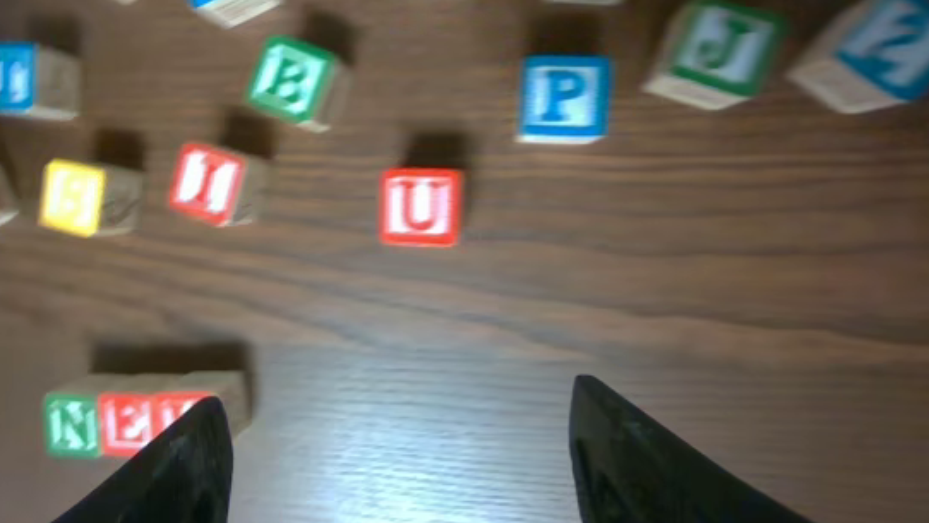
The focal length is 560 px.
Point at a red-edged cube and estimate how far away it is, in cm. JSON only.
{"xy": [420, 191], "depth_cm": 22.2}
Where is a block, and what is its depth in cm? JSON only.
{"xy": [866, 67], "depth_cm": 18.7}
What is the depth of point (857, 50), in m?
0.187
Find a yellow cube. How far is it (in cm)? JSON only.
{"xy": [89, 191], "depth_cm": 25.3}
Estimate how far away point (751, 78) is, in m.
0.195
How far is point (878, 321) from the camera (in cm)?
21.8
